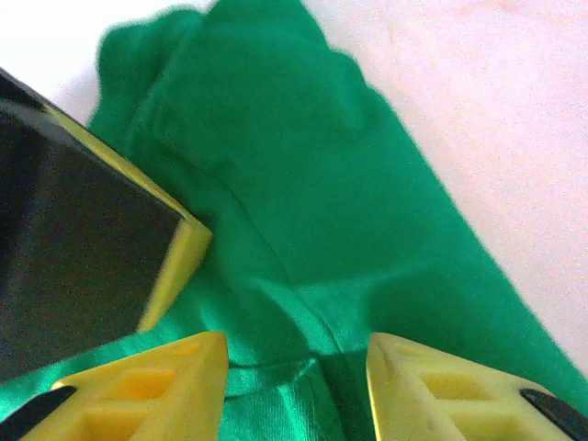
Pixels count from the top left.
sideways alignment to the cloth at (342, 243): 1.3 cm to the right.
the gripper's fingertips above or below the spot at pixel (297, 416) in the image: Above.
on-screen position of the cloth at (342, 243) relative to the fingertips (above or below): Above.
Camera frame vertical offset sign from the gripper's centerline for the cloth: Up.
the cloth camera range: 10.5 cm.
